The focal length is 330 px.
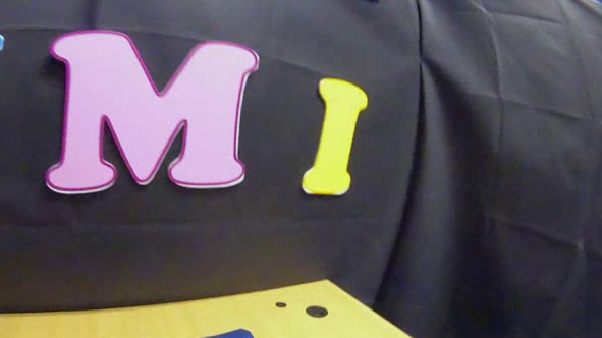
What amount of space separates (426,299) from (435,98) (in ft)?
2.071

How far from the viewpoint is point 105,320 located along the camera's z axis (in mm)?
473

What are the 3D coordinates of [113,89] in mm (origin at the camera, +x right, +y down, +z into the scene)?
(-264, -149, 416)

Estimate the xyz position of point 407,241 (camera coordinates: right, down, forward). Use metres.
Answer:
(0.315, 0.216, 0.884)

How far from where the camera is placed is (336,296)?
76.2 centimetres

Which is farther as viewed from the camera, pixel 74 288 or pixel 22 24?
pixel 74 288

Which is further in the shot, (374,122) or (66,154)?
(374,122)

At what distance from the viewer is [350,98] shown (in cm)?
67.5

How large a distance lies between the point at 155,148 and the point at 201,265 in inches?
10.97

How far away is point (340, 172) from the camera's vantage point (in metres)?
0.707

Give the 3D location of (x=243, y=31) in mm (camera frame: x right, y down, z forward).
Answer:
(-79, -275, 517)

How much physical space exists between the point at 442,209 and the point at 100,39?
882mm

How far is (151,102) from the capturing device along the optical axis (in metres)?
0.454

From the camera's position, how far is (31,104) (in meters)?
0.350

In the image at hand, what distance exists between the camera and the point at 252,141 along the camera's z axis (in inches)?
22.55

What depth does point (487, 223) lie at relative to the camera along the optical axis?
756 mm

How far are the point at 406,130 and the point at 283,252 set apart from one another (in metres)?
0.459

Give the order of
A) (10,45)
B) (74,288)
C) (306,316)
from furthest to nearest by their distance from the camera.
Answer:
1. (306,316)
2. (74,288)
3. (10,45)

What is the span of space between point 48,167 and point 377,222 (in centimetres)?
74.4

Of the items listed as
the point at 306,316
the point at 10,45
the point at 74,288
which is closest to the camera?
the point at 10,45

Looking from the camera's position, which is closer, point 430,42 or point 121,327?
point 121,327

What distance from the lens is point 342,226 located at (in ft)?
2.490

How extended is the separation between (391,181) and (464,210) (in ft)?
0.762
